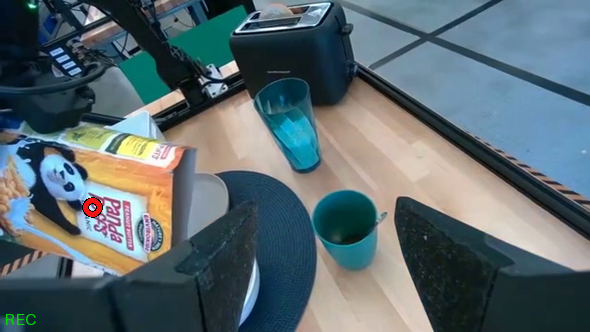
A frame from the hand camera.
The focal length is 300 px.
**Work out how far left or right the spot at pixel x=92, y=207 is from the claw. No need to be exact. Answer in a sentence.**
Centering the tool tip on the spot at pixel x=92, y=207 calls for a sideways translation of 9 inches left.

